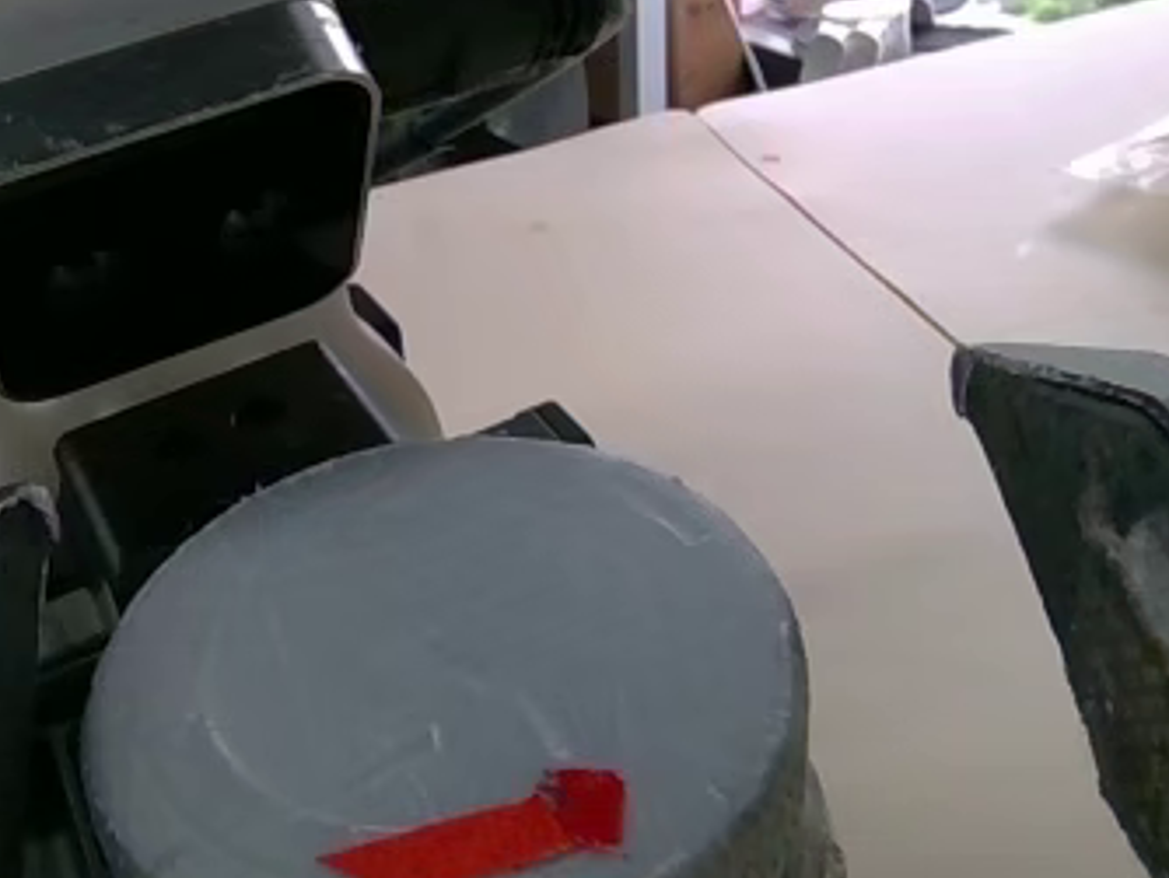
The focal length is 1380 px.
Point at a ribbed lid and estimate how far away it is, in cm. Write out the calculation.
Pixel: (449, 739)
Opposite edges: (85, 748), (803, 748)
Span in pixels = 803 − 85 = 718 px
Real span ≈ 4.6 cm
Distance from the camera = focal length × real span / span in pixels = 1380 × 4.6 / 718 = 8.8 cm
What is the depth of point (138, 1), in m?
0.120
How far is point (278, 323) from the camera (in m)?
0.151
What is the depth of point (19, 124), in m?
0.115
